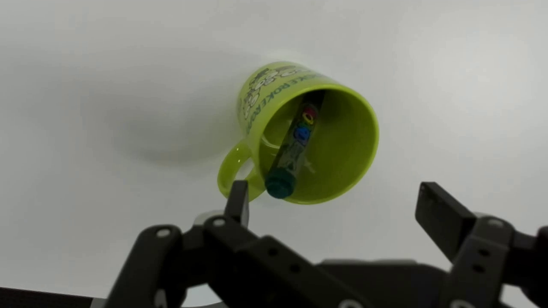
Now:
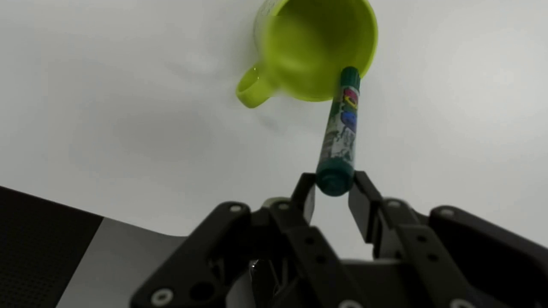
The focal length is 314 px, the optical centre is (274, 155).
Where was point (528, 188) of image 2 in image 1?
out of view
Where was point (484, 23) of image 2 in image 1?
[507, 52]
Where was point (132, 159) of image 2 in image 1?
hidden
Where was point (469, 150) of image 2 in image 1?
[495, 177]
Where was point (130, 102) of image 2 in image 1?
[137, 179]
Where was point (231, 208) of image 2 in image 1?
on the gripper
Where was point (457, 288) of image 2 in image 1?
on the gripper
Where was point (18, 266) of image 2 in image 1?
out of view
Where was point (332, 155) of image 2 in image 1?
moved
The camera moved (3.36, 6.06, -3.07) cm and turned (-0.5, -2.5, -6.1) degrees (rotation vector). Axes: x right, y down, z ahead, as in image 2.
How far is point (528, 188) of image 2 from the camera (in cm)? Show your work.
Same point in image 1: out of view, so can't triangulate
Depth by eye ≈ 46.2 cm
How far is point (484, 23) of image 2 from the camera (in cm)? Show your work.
Same point in image 1: (507, 52)
Lens distortion: small
With the camera's turn undone = (507, 52) rotated by (0.5, 2.5, 6.1) degrees = (540, 72)
Disparity in x = 540 − 484 = 56 px
Pixels from centre = 540 − 274 = 266 px
Depth = (focal length × move right − pixels from centre × move ahead) ÷ disparity = (314 × 3.36 − 266 × (-3.07)) ÷ 56 = (1055.04 − (-816.62)) ÷ 56 = 1871.66 ÷ 56 = 33.4 cm
